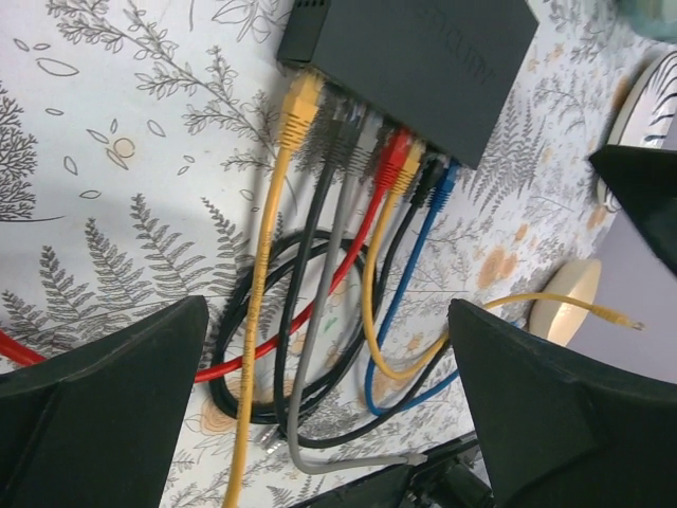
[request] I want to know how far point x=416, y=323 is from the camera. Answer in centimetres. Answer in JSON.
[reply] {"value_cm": 35.8}
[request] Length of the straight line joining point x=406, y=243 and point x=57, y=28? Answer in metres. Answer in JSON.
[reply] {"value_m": 0.232}
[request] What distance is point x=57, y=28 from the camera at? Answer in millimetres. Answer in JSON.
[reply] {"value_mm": 129}
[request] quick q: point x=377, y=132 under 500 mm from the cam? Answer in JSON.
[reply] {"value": true}
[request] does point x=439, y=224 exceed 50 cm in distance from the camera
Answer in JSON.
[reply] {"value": false}
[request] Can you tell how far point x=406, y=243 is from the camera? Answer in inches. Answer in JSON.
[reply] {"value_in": 11.9}
